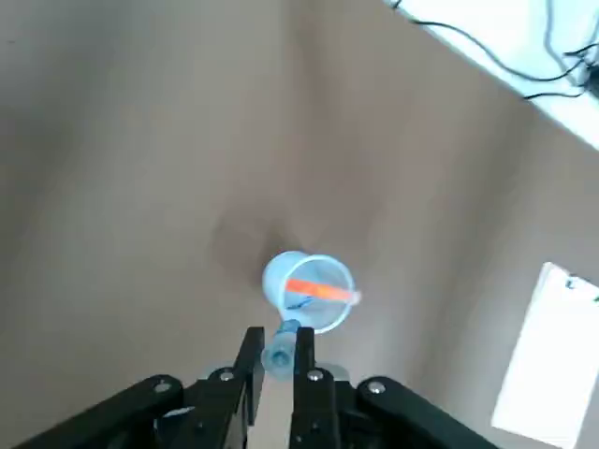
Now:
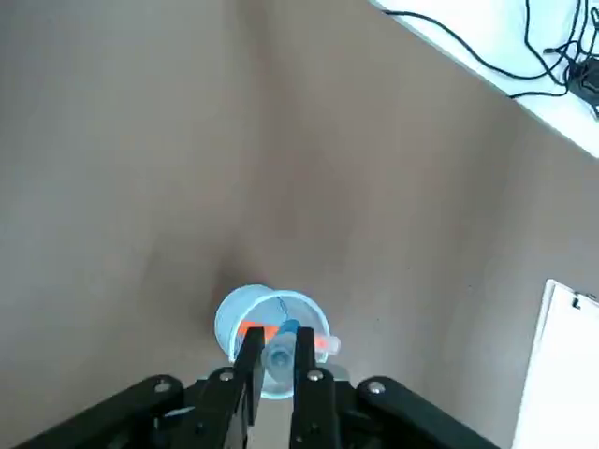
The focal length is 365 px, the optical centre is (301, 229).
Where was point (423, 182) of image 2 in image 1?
[438, 174]
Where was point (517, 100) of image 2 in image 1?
[532, 101]
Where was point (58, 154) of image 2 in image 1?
[153, 145]
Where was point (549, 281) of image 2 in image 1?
[547, 263]
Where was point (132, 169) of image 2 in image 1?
[205, 158]
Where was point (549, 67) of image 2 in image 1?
[567, 70]
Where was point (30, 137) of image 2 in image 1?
[134, 131]
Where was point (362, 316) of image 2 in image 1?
[378, 282]
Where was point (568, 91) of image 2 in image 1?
[585, 91]
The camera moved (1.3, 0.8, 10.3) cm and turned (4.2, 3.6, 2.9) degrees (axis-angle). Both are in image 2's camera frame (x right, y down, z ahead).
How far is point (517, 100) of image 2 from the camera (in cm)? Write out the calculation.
Match in image 1: (532, 101)
Lens distortion: small
Corrected for the turn = (532, 101) rotated by (-4.2, -3.6, -2.9) degrees = (491, 124)
Parallax in x = 491 - 517 = -26 px
Pixels from centre = 491 - 301 = 190 px
Depth = (focal length · move right - pixels from centre · move ahead) / parallax = (365 · 1.3 - 190 · 10.3) / (-26) = (474.5 - 1957) / (-26) = -1482.5 / (-26) = 57.0 cm
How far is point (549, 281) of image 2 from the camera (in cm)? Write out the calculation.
Match in image 1: (547, 263)
Lens distortion: small
Corrected for the turn = (547, 263) rotated by (-4.2, -3.6, -2.9) degrees = (519, 277)
Parallax in x = 519 - 549 = -30 px
Pixels from centre = 519 - 301 = 218 px
Depth = (focal length · move right - pixels from centre · move ahead) / parallax = (365 · 1.3 - 218 · 10.3) / (-30) = (474.5 - 2245.4) / (-30) = -1770.9 / (-30) = 59.0 cm
